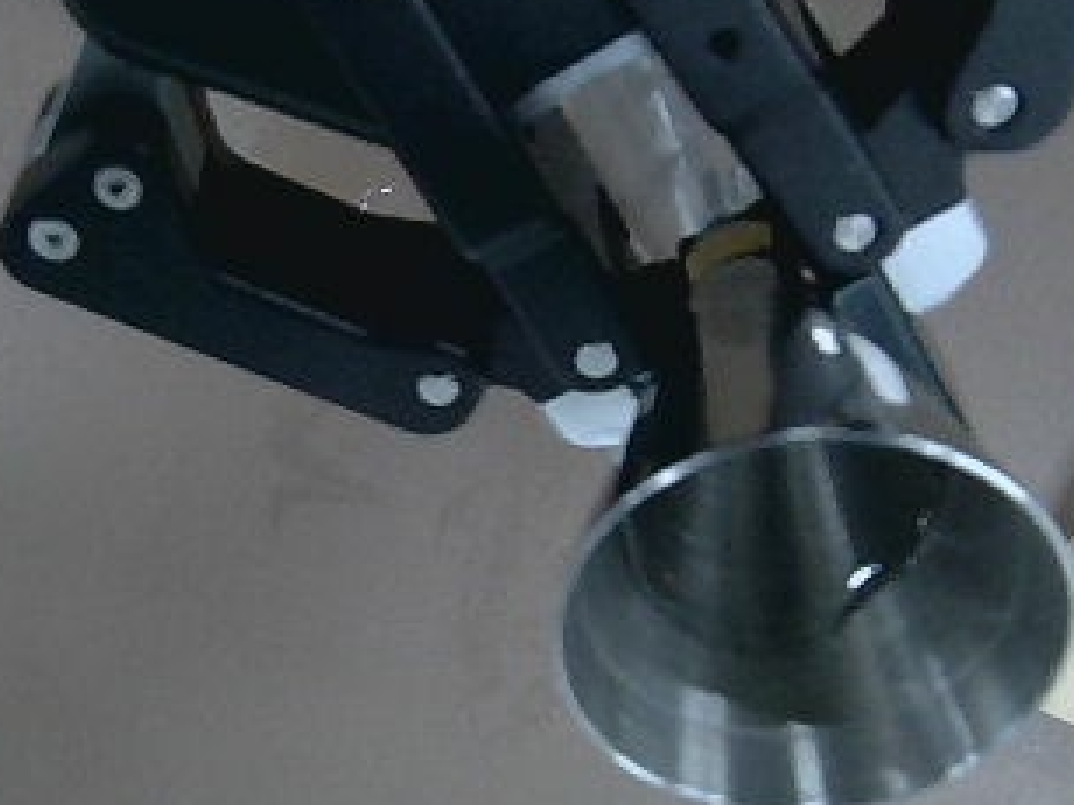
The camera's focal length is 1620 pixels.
Before I do anything, I need to know how wide the conical polished steel jigger seen at 820,603 is. Answer in inches. Round it. Digits only.
2

Depth reading at the conical polished steel jigger seen at 820,603 in inches? Round it. Digits only.
7

